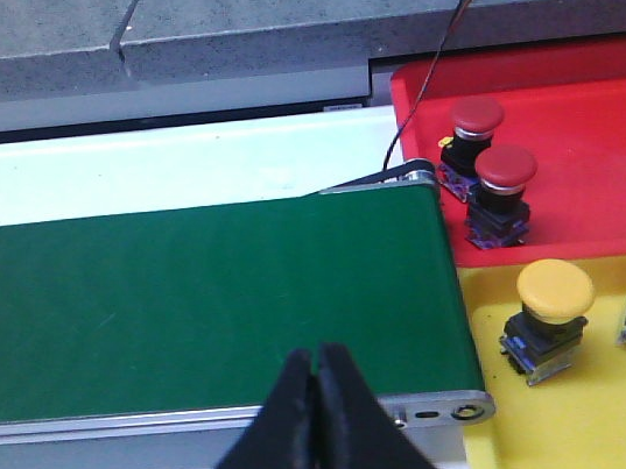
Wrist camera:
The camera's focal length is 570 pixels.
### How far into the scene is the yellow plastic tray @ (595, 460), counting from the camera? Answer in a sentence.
From the viewpoint of this photo, the yellow plastic tray @ (595, 460) is 0.304 m away.

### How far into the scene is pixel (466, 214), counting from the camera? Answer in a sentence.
From the viewpoint of this photo, pixel (466, 214) is 0.438 m away.

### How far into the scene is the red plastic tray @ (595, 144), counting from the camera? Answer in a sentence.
From the viewpoint of this photo, the red plastic tray @ (595, 144) is 0.472 m away.

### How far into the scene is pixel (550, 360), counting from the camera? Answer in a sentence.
From the viewpoint of this photo, pixel (550, 360) is 0.322 m away.

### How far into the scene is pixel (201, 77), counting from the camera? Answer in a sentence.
From the viewpoint of this photo, pixel (201, 77) is 0.531 m away.

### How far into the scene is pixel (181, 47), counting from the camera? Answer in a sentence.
From the viewpoint of this photo, pixel (181, 47) is 0.506 m away.

